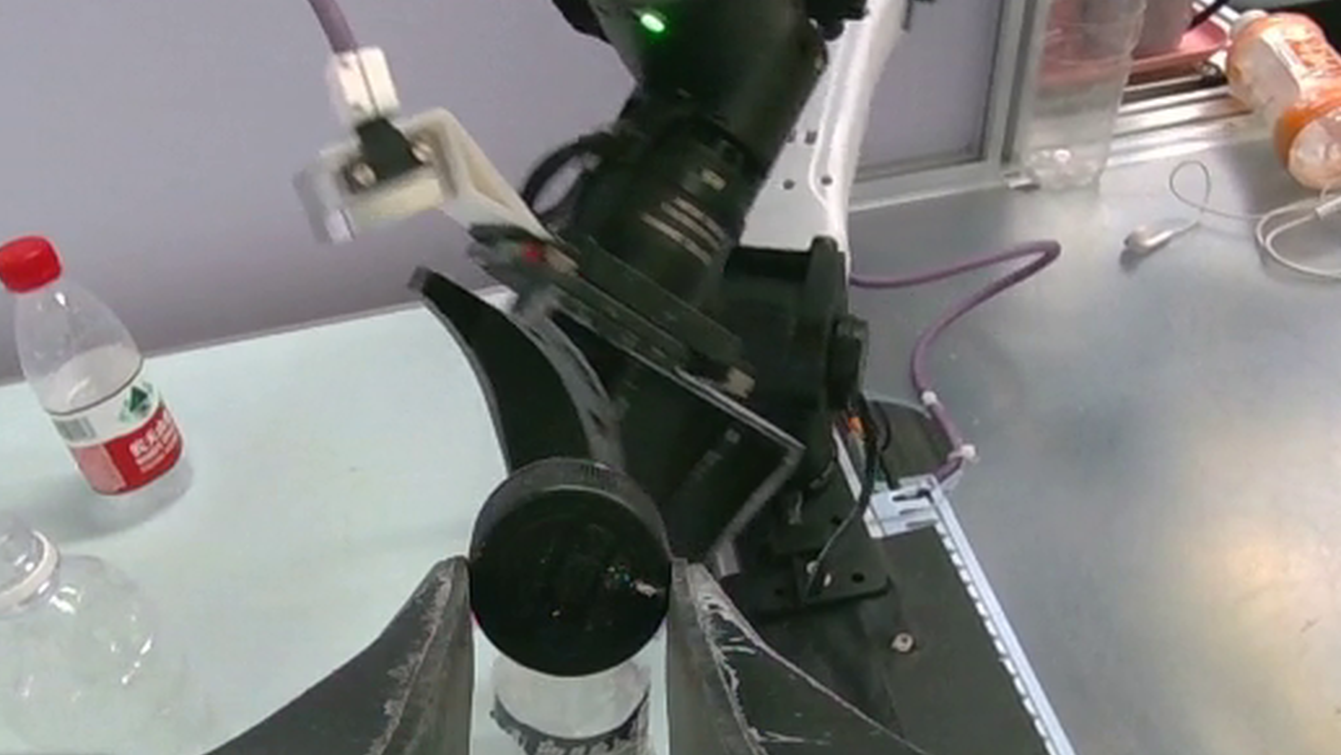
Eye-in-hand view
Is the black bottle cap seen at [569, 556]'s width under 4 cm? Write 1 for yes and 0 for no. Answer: 1
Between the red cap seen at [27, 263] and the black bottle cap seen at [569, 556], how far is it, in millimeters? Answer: 508 mm
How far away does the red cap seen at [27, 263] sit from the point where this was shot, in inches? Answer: 21.0 in
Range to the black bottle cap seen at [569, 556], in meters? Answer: 0.140 m
